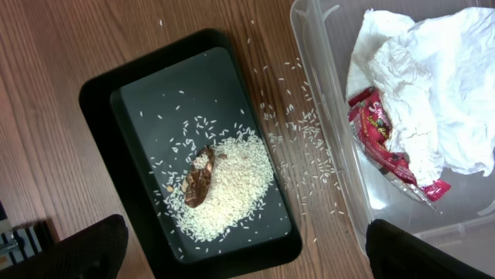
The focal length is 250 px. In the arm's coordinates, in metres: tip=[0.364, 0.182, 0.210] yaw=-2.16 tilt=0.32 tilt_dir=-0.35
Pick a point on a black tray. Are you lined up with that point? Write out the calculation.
Black tray: pixel (138, 88)
Spot straight below the gripper: (261, 143)
Error right in the picture ≈ -0.153 m
Error up in the picture ≈ 0.065 m
Picture right, in the arm's axes = (cos(yaw), sin(yaw)) = (cos(-2.16), sin(-2.16)) = (-0.556, -0.831)
Picture up, in the arm's axes = (-sin(yaw), cos(yaw)) = (0.831, -0.556)
Move = error right × picture right + error up × picture up = -0.153 × (-0.556, -0.831) + 0.065 × (0.831, -0.556) = (0.139, 0.091) m
Goal = tip + move = (0.364, 0.182) + (0.139, 0.091) = (0.503, 0.273) m
Distance to move = √(0.139² + 0.091²) = 0.166 m
Lined up (within 0.02 m)? 0.166 ≥ 0.02, so no
